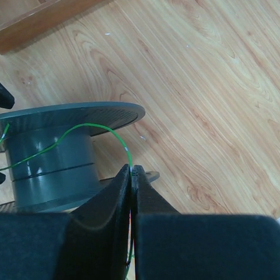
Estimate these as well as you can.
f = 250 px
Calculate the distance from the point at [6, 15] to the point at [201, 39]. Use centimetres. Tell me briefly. Between the point at [6, 15] and the point at [201, 39], the distance is 29.1 centimetres.
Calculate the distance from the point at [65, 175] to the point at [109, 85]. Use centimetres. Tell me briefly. Between the point at [65, 175] and the point at [109, 85], the distance is 19.2 centimetres.
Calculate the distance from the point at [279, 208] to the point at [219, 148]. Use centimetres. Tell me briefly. Between the point at [279, 208] and the point at [219, 148], the distance is 13.7 centimetres.
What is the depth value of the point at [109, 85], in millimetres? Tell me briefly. The camera is separated from the point at [109, 85] by 369 millimetres.
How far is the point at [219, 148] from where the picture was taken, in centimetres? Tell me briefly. The point at [219, 148] sits 38.6 centimetres from the camera.
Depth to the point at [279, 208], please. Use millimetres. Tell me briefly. From the lens, the point at [279, 208] is about 391 millimetres away.
